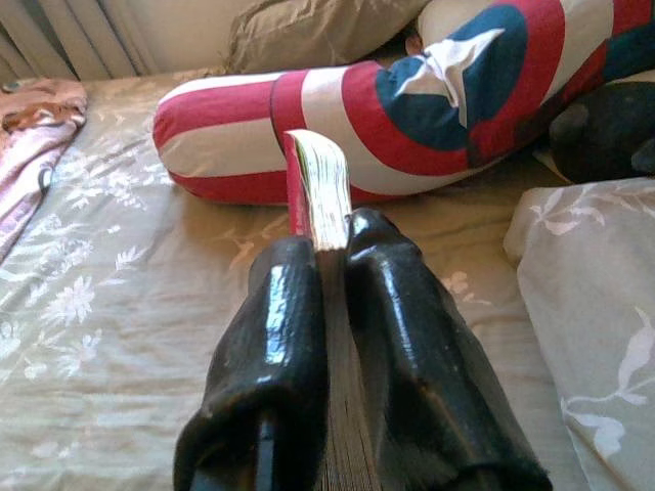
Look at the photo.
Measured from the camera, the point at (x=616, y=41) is 52cm away.
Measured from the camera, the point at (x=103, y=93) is 120cm away.
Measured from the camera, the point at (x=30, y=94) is 107cm away.
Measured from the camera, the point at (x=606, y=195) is 46cm away.
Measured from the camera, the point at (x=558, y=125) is 53cm away.
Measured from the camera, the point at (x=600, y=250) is 42cm away.
